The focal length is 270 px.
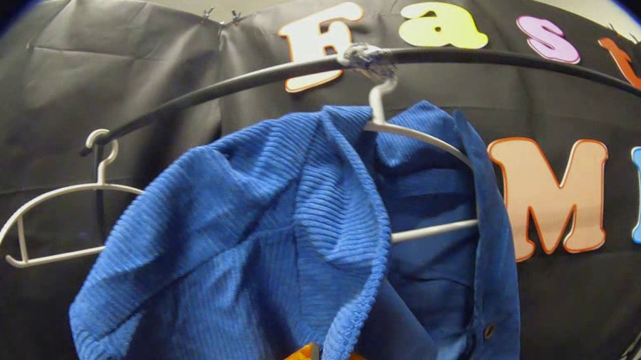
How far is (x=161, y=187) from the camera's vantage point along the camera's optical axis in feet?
0.368

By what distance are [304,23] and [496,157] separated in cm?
70.1

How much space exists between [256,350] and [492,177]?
0.220m

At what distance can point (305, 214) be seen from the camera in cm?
12.3

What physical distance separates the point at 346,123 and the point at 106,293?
16.1 centimetres

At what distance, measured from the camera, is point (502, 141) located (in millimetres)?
426

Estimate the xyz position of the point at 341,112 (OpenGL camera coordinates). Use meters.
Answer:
(0.012, 0.046, -0.155)

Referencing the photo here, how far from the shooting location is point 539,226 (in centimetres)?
38.2

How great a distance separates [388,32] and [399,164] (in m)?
0.599

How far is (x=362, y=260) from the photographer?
0.349 ft

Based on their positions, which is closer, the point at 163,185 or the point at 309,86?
the point at 163,185

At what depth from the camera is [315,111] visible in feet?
2.125

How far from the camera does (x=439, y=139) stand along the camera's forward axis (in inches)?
7.90

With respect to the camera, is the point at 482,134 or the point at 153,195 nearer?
the point at 153,195

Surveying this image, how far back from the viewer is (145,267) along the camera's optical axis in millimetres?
96

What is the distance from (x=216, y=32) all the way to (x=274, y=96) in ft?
1.748

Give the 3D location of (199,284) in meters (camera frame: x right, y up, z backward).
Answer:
(-0.058, -0.054, -0.109)

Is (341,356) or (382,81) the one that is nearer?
(341,356)

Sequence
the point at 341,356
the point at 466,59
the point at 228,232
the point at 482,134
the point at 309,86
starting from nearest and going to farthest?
the point at 341,356
the point at 228,232
the point at 466,59
the point at 482,134
the point at 309,86

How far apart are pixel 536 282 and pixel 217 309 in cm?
59.5

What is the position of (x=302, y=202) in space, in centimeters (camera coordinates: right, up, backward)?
(-0.9, -1.2, -12.7)

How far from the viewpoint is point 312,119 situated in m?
0.149

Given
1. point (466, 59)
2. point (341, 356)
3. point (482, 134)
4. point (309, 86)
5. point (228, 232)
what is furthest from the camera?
point (309, 86)
